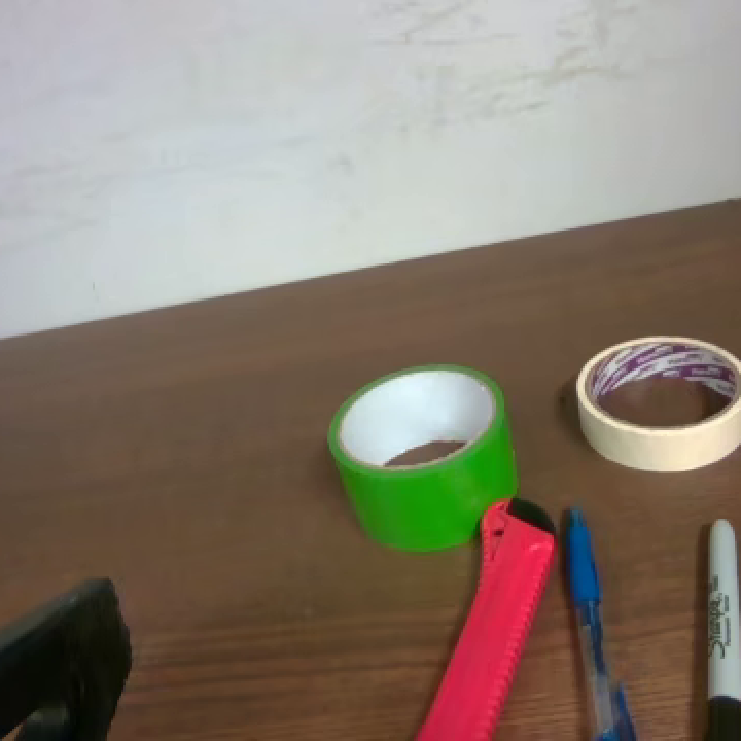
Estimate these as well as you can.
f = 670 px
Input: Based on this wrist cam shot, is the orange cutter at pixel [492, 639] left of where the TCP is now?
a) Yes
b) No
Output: b)
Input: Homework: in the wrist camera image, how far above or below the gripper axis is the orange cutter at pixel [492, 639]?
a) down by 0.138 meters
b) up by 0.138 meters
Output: a)
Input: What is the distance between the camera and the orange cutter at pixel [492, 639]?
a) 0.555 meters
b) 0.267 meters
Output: b)
